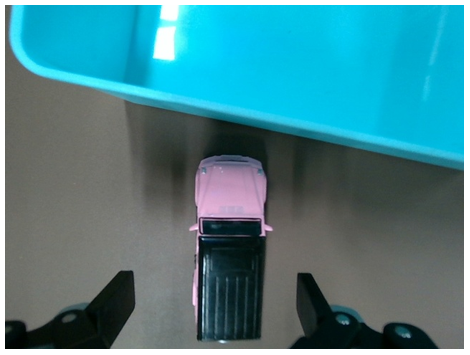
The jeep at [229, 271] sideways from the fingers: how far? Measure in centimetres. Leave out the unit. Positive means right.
+0.6
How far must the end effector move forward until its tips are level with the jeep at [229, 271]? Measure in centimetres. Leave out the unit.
1.1
